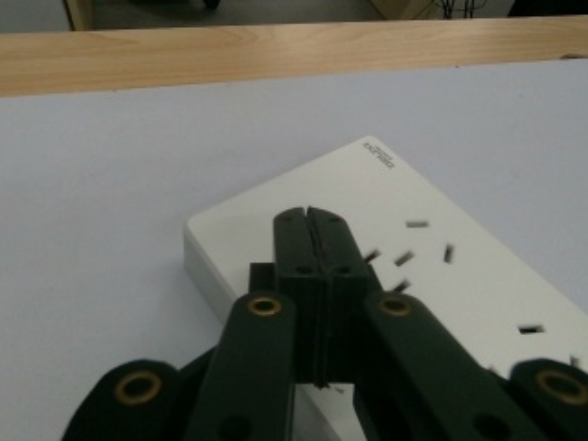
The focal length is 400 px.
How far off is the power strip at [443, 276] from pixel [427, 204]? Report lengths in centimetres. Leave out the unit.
2.8
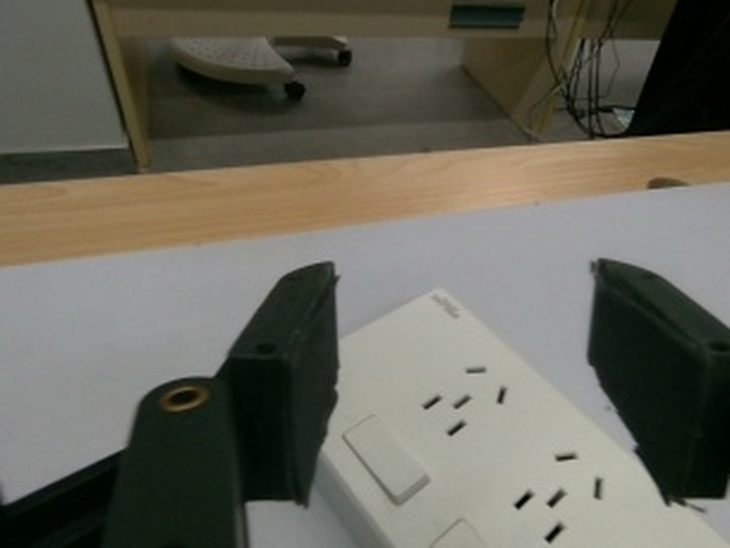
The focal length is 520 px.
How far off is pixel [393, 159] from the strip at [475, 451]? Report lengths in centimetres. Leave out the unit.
25.6
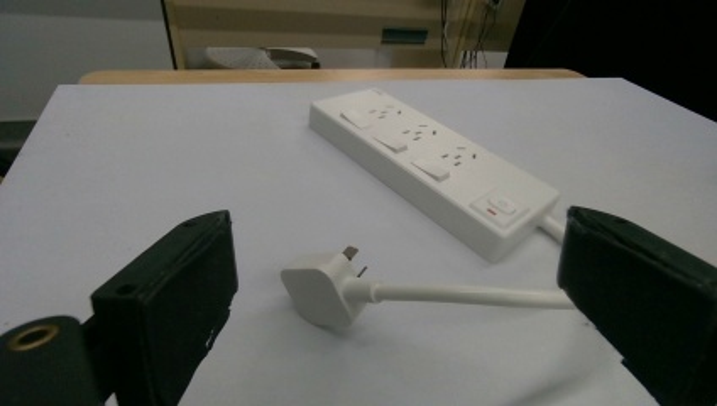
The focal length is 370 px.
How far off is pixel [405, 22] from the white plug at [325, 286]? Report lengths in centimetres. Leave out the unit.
159.6
